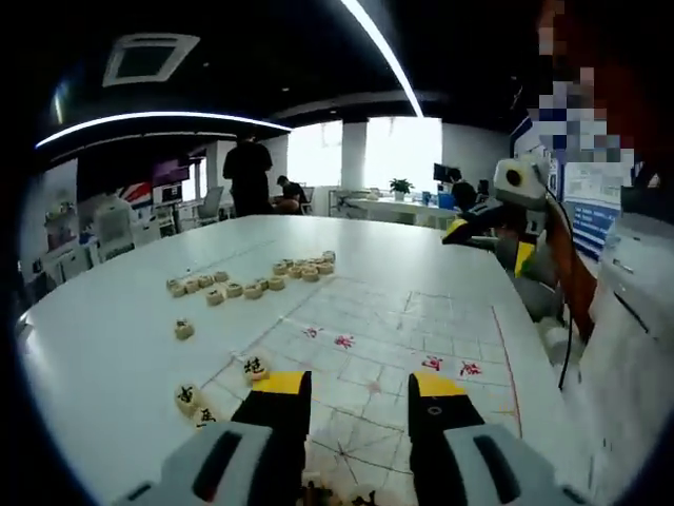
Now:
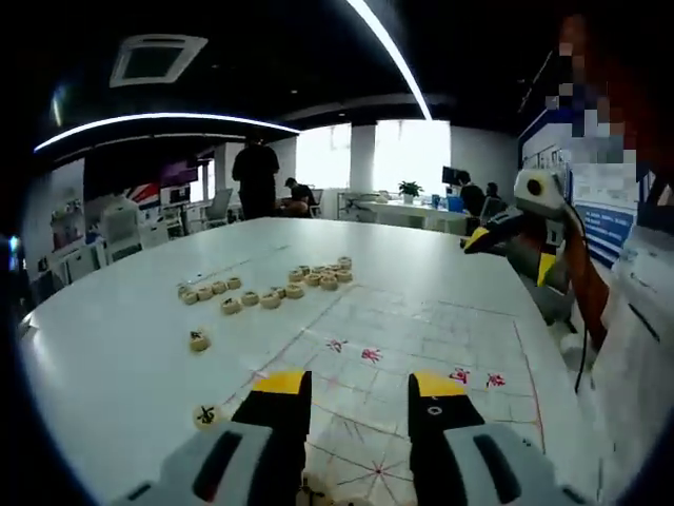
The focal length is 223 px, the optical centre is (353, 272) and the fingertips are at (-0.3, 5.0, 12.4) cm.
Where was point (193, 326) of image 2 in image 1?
[179, 316]
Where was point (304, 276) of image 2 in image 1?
[288, 269]
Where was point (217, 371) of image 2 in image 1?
[199, 356]
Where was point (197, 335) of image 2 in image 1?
[182, 324]
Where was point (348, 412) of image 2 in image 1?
[318, 395]
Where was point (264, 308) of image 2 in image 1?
[247, 299]
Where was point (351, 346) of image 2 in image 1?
[325, 333]
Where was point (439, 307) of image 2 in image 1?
[419, 298]
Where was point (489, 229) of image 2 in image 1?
[467, 220]
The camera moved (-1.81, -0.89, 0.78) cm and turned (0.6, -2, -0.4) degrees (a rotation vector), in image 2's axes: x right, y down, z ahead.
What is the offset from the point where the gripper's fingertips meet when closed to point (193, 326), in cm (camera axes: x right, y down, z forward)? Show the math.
Match in image 1: (179, 316)
Lens distortion: noticeable, but triangulation still works here
With the camera's turn undone = (179, 316) rotated by (-0.6, 2, 0.4) degrees = (191, 316)
Parallax in y = 316 − 326 = -10 px
Pixels from centre = 316 − 272 = 44 px
Depth = (focal length × move down − pixels from centre × move ahead) / parallax = (223 × (-0.89) − 44 × 0.78) / (-10) = (-198.47 − 34.32) / (-10) = -232.79 / (-10) = 23.3 cm
Right of the camera ≈ -21.1 cm
Down from the camera ≈ 7.0 cm
Offset = (right, down, depth) − fingertips = (-21.1, 7.0, 23.3) − (-0.3, 5.0, 12.4) = (-20.8, 2.0, 10.9) cm
Between the fingers? no
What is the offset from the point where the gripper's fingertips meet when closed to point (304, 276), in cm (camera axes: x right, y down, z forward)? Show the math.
Match in image 1: (288, 269)
Lens distortion: small
With the camera's turn undone = (288, 269) rotated by (-0.6, 2, 0.4) degrees = (296, 271)
Parallax in x = 296 − 304 = -8 px, too small to triangulate
Estimated depth ≈ 35.2 cm
Right of the camera = (x − centre x) × depth / focal length = (304 − 353) × 35.2 / 223 = -7.7 cm
Down from the camera = (y − centre y) × depth / focal length = (276 − 272) × 35.2 / 223 = 0.6 cm
Offset = (right, down, depth) − fingertips = (-7.7, 0.6, 35.2) − (-0.3, 5.0, 12.4) = (-7.4, -4.4, 22.8) cm
Between the fingers? no
